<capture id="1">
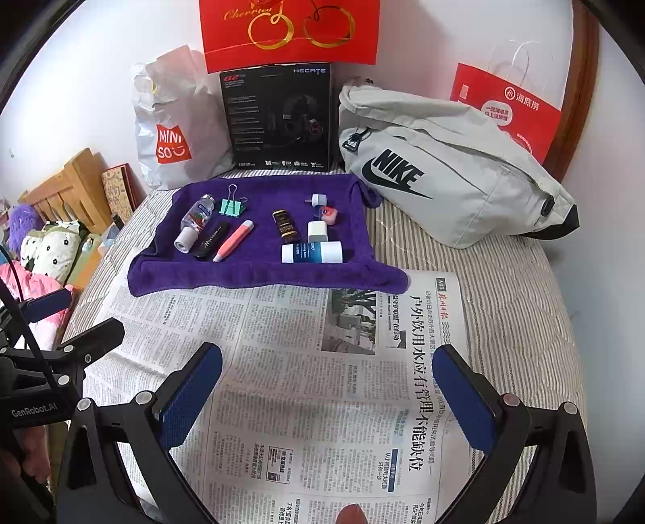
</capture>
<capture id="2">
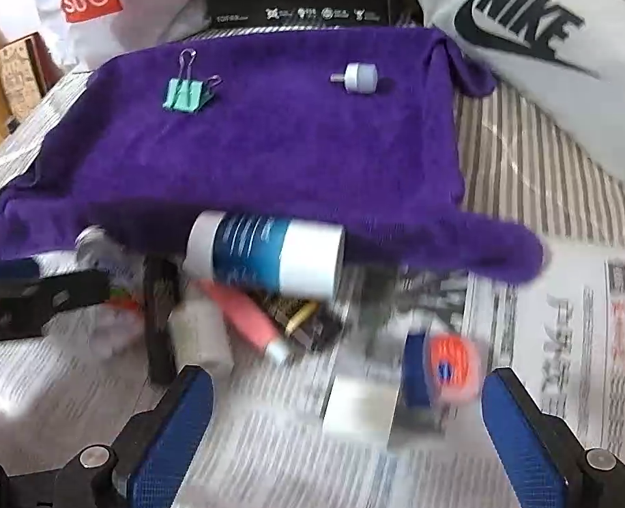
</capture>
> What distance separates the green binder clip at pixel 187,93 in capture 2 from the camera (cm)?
Roughly 33.2 centimetres.
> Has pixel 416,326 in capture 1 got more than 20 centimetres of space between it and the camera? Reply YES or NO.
YES
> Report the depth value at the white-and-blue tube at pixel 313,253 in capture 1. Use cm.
30.1 centimetres from the camera.
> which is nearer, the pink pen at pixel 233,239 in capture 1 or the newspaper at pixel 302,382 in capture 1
I'd say the newspaper.
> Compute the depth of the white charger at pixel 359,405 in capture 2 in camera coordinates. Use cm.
The white charger at pixel 359,405 in capture 2 sits about 16.5 centimetres away.
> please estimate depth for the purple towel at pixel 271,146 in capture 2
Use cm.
Somewhere near 29.3 centimetres.
